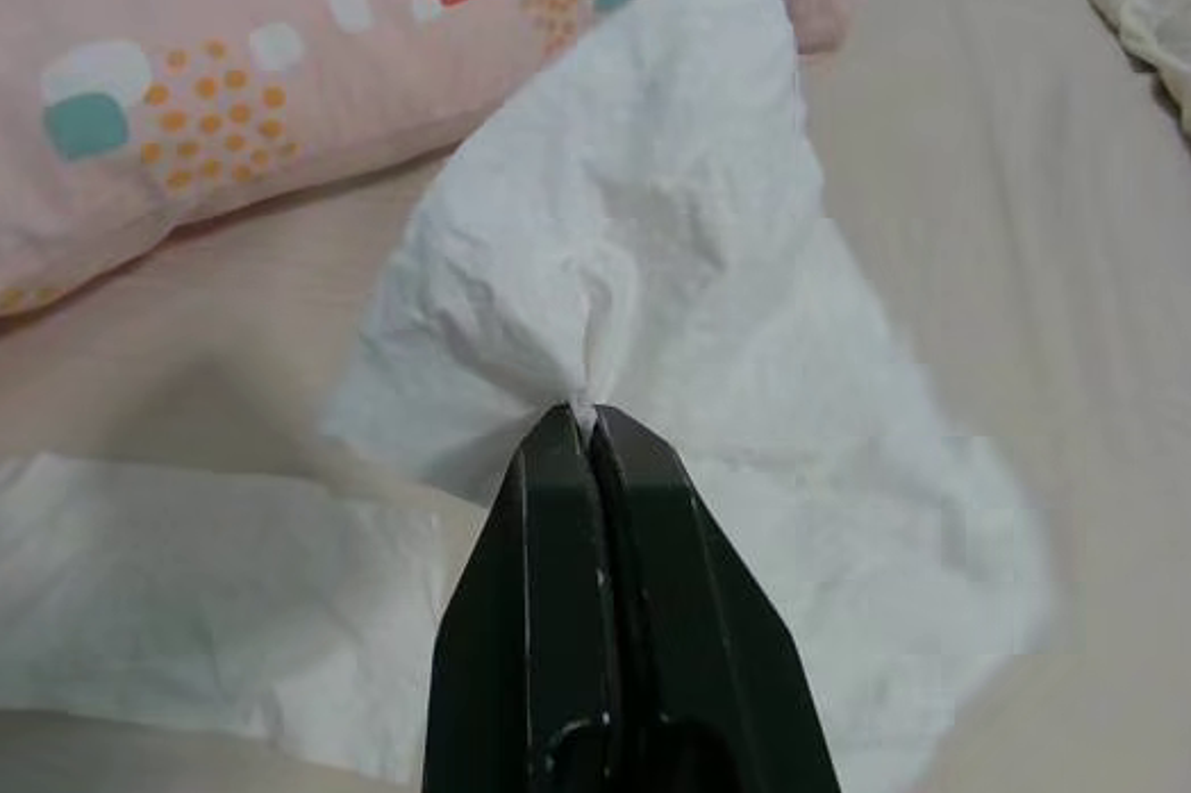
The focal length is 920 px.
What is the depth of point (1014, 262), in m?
0.522
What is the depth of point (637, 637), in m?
0.072
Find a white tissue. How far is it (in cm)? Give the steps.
Location: (248, 605)
Opposite edges: (122, 719), (153, 469)
Size in the image = √((153 − 122)² + (719 − 469)²) = 252 px
Actual size ≈ 8.5 cm
Depth = focal length × actual size ÷ size in the image = 920 × 8.5 ÷ 252 = 31.0 cm
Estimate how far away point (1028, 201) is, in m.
0.559
